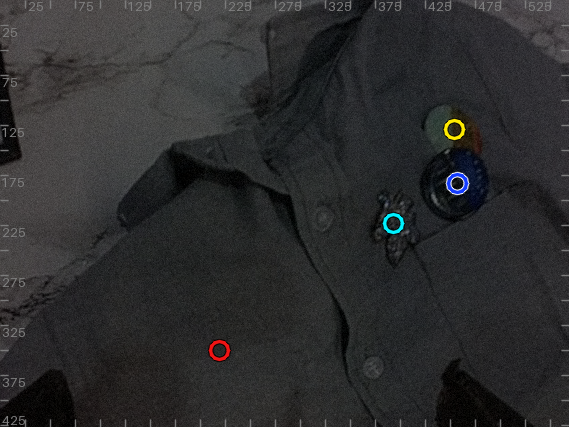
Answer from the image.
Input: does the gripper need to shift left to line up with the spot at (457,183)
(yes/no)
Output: No.
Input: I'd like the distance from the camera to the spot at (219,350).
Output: Maybe 18.3 cm.
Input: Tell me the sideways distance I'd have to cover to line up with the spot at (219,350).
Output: Best guess: 1.5 cm left.
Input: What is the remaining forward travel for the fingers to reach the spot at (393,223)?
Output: 14.0 cm.
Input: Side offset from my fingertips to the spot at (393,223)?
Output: 7.3 cm right.
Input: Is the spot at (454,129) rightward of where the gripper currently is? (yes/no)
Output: Yes.
